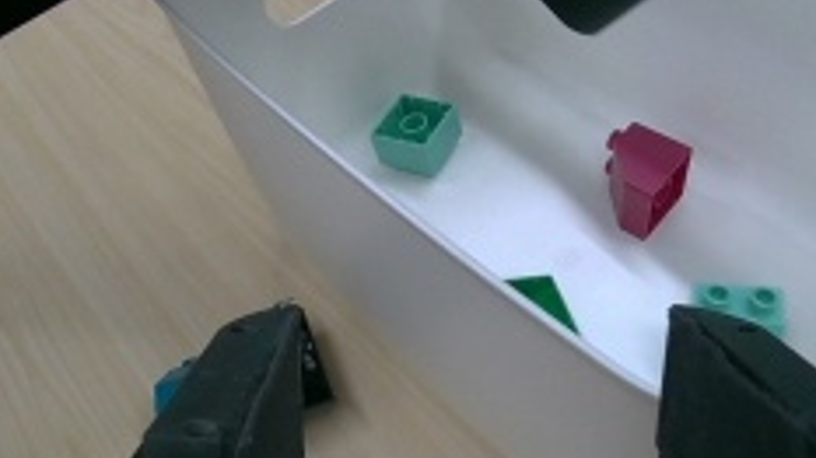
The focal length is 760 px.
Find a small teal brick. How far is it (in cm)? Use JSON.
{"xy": [415, 138], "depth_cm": 36.7}
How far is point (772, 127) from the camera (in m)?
0.309
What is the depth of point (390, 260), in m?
0.219
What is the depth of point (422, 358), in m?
0.288
